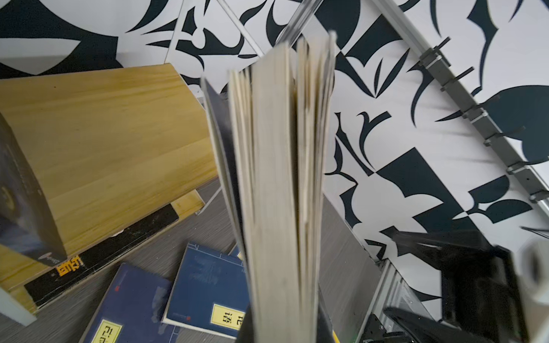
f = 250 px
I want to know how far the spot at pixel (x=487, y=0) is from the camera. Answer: 50.0 cm.
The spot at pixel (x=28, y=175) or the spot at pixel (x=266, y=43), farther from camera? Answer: The spot at pixel (x=266, y=43).
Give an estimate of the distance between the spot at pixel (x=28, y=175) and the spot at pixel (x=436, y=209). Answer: 82.9 cm.
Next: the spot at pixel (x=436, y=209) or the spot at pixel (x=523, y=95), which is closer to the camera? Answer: The spot at pixel (x=523, y=95).
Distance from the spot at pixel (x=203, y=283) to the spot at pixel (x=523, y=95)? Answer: 74.5 cm.
